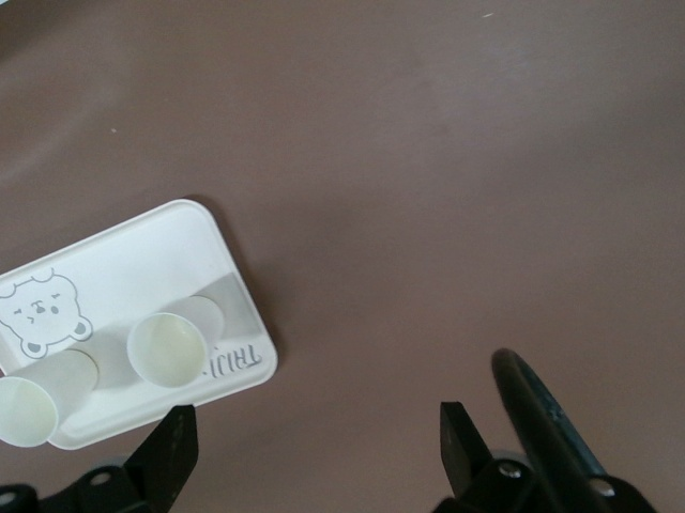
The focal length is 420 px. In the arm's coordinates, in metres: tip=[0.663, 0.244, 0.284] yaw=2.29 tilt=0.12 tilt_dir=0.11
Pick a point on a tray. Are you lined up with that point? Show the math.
Tray: pixel (140, 257)
Where the gripper would land: (350, 256)
Error right in the picture: about -0.227 m
Error up in the picture: about 0.002 m
Picture right, in the arm's axes = (cos(yaw), sin(yaw)) = (cos(2.29), sin(2.29)) = (-0.659, 0.752)
Picture up, in the arm's axes = (-sin(yaw), cos(yaw)) = (-0.752, -0.659)
Move = error right * picture right + error up * picture up = -0.227 * (-0.659, 0.752) + 0.002 * (-0.752, -0.659) = (0.148, -0.172) m
Target = tip + move = (0.663, 0.244) + (0.148, -0.172) = (0.811, 0.072) m
Distance to move = sqrt(0.148^2 + (-0.172)^2) = 0.227 m
Lined up (within 0.02 m)? 0.227 >= 0.02, so no
